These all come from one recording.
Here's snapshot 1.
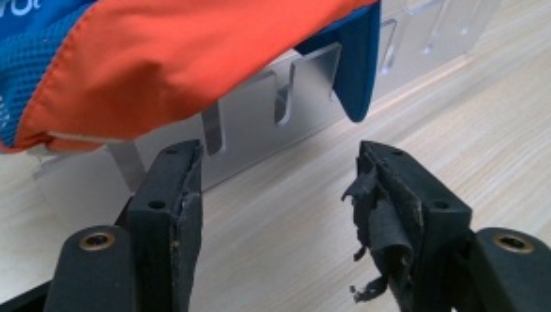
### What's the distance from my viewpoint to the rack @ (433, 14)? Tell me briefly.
The rack @ (433, 14) lies at roughly 23.3 cm from the camera.

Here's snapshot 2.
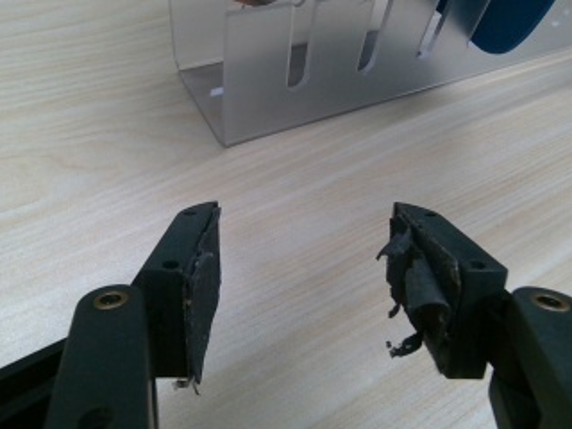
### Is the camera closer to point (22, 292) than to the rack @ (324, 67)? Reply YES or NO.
YES

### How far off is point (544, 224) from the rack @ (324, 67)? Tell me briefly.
The distance from the rack @ (324, 67) to point (544, 224) is 13.0 cm.

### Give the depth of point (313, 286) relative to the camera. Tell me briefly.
The camera depth at point (313, 286) is 15.4 cm.

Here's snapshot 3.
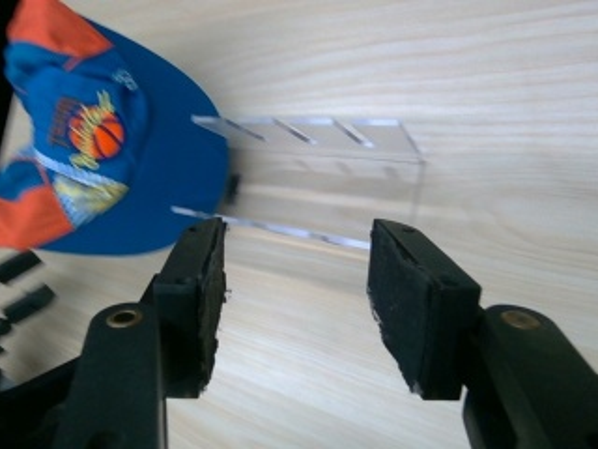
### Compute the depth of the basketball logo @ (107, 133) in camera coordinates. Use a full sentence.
In this image, the depth of the basketball logo @ (107, 133) is roughly 23.4 cm.

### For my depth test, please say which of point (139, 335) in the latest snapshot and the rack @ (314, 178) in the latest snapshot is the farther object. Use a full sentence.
For point (139, 335) in the latest snapshot versus the rack @ (314, 178) in the latest snapshot, the deeper object is the rack @ (314, 178) in the latest snapshot.

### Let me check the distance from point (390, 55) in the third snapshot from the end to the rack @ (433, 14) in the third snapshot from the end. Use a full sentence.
The vector from point (390, 55) in the third snapshot from the end to the rack @ (433, 14) in the third snapshot from the end has a length of 3.2 cm.

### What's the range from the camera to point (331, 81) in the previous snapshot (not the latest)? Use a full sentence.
Looking through the camera, point (331, 81) in the previous snapshot (not the latest) is about 18.6 cm away.

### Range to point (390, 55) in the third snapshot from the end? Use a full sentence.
Looking through the camera, point (390, 55) in the third snapshot from the end is about 23.7 cm away.

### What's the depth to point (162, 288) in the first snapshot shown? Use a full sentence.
In camera coordinates, point (162, 288) in the first snapshot shown has a depth of 7.6 cm.

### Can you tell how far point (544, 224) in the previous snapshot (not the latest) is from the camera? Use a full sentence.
The distance between the lens and point (544, 224) in the previous snapshot (not the latest) is 19.0 cm.

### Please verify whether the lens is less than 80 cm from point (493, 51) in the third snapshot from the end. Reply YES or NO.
YES

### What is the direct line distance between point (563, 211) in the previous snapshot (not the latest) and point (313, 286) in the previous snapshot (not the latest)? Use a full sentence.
The actual distance between point (563, 211) in the previous snapshot (not the latest) and point (313, 286) in the previous snapshot (not the latest) is close to 13.8 cm.

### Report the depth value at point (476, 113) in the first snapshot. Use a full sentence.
Seen from the camera, point (476, 113) in the first snapshot lies at a depth of 27.4 cm.

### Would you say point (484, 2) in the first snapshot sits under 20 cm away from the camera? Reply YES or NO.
NO

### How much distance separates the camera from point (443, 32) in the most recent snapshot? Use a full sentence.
The camera sees point (443, 32) in the most recent snapshot at a depth of 27.4 cm.

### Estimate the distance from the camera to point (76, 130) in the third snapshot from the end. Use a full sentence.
The camera depth at point (76, 130) in the third snapshot from the end is 10.1 cm.

